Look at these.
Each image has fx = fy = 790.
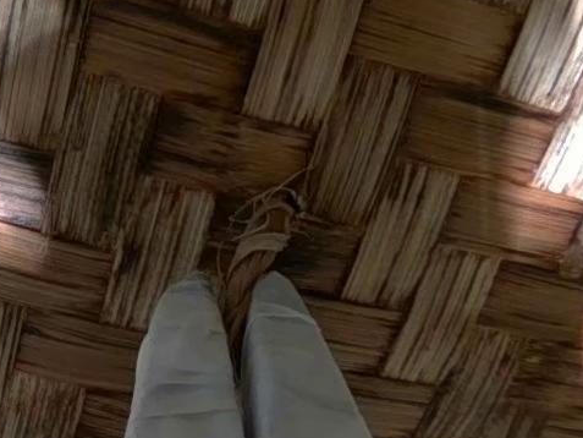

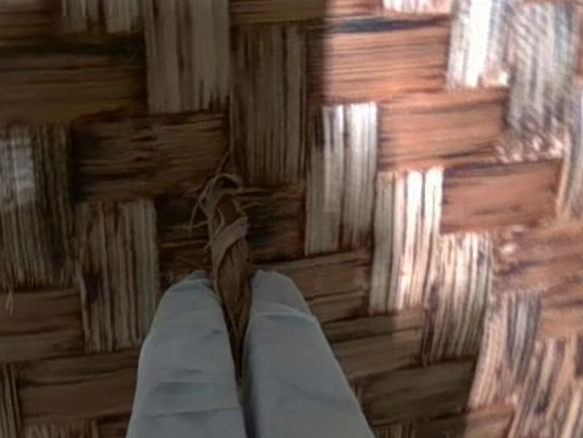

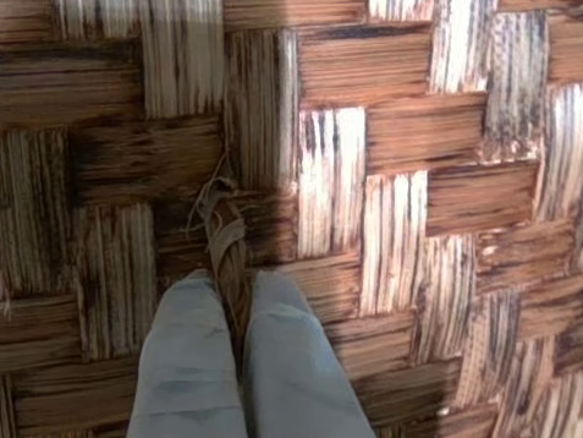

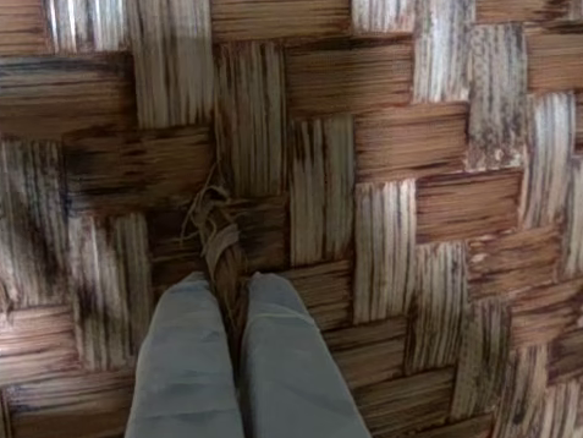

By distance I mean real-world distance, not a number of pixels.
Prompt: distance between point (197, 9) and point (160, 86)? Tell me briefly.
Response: Around 1.5 cm, point to point.

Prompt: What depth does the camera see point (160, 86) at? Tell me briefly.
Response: Maybe 14.4 cm.

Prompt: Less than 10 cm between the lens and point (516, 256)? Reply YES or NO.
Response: NO

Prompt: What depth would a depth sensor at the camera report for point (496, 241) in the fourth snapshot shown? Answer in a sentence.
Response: The camera is 17.7 cm from point (496, 241) in the fourth snapshot shown.

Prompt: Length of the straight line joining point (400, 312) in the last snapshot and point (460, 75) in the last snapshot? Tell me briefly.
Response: Looks like 4.9 cm.

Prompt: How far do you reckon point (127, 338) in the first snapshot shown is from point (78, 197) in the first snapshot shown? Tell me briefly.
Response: Around 2.9 cm, point to point.

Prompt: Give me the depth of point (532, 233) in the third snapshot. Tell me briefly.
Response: 17.9 cm or so.

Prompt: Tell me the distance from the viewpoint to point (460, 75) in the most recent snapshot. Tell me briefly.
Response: The depth is 16.6 cm.

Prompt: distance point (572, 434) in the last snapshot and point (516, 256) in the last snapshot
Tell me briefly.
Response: Estimated: 4.9 cm.

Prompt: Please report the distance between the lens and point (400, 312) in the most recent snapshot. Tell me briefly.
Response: Approximately 17.2 cm.

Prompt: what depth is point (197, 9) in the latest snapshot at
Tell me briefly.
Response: It's roughly 14.2 cm from the lens.

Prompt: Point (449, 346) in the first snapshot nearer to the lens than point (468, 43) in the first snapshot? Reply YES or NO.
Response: NO

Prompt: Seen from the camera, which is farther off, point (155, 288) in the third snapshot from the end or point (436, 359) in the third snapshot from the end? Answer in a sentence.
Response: Point (436, 359) in the third snapshot from the end is more distant.

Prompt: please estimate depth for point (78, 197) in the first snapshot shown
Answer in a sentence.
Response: Point (78, 197) in the first snapshot shown sits about 13.2 cm away.

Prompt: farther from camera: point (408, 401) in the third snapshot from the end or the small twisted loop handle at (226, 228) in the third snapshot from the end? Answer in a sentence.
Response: Point (408, 401) in the third snapshot from the end is further away.

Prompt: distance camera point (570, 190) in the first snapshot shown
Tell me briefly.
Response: Approximately 14.6 cm.

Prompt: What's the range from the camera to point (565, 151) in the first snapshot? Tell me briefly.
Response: The depth is 14.3 cm.

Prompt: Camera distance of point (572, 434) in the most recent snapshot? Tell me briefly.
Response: Looks like 19.4 cm.

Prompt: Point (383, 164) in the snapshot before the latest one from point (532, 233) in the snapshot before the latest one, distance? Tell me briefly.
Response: Close to 4.0 cm.

